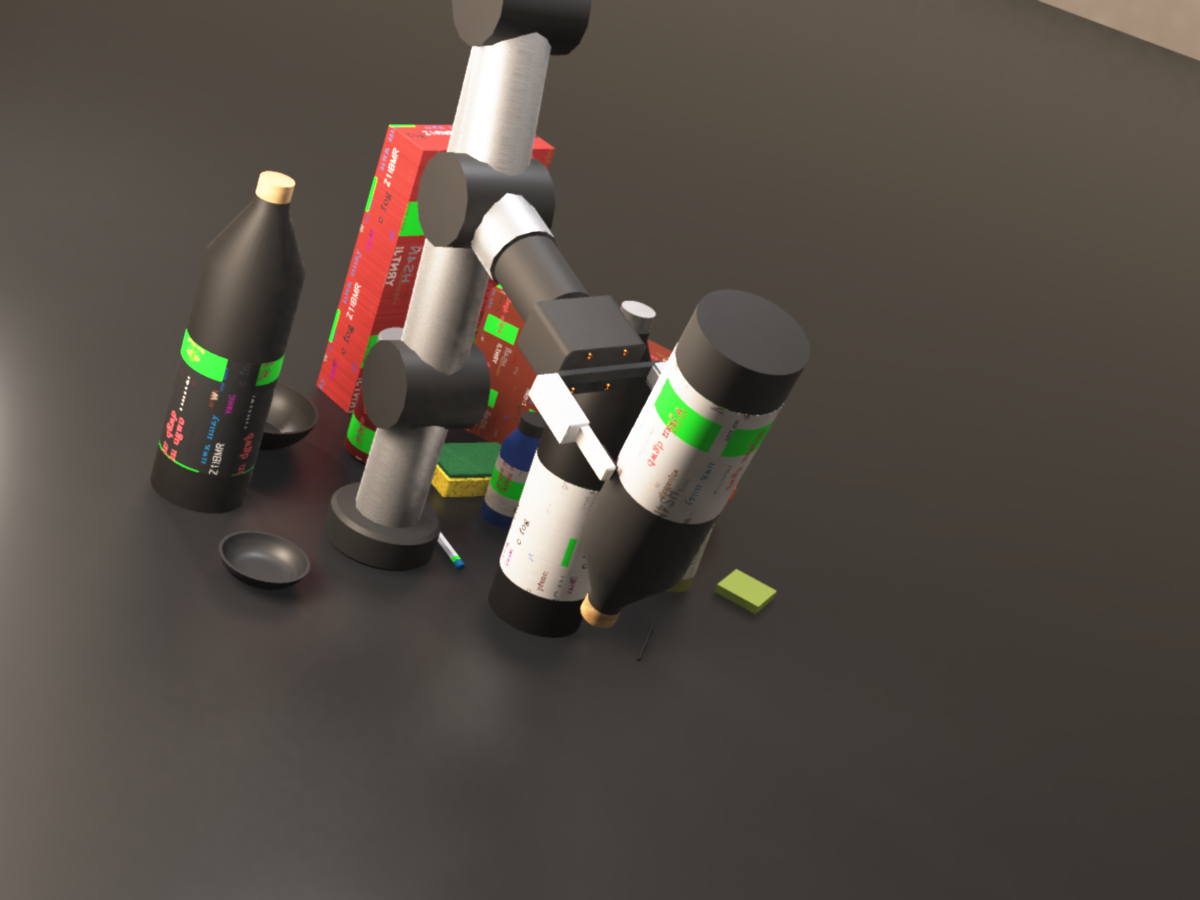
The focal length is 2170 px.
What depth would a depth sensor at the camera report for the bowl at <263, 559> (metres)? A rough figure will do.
1.9

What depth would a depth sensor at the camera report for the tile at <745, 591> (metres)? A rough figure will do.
2.1

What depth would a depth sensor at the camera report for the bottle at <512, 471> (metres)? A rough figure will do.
2.1

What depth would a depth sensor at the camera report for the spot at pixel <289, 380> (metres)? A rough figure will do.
2.2

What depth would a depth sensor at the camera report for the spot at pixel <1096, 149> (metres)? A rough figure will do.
4.0

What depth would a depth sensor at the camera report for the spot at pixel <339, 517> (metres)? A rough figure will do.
2.0

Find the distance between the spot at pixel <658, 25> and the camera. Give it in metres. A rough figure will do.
3.9

